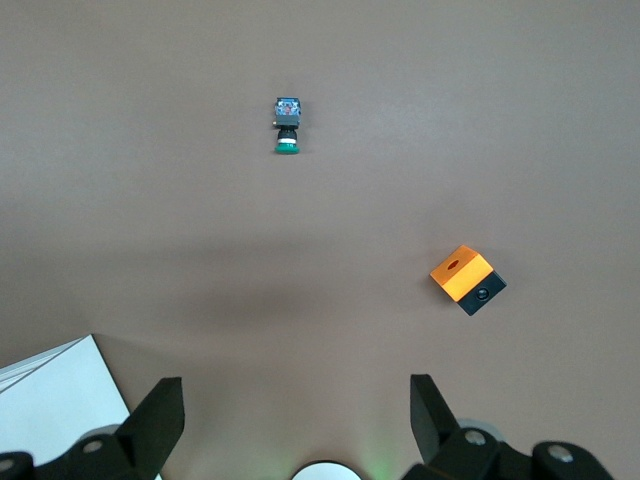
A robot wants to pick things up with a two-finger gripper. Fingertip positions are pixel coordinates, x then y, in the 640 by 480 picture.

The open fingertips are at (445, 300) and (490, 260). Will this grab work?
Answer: Yes

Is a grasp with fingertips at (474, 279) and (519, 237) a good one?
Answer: No

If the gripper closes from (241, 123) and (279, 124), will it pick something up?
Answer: No

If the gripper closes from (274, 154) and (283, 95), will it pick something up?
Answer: Yes

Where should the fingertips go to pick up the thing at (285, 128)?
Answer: [[269, 125], [307, 127]]

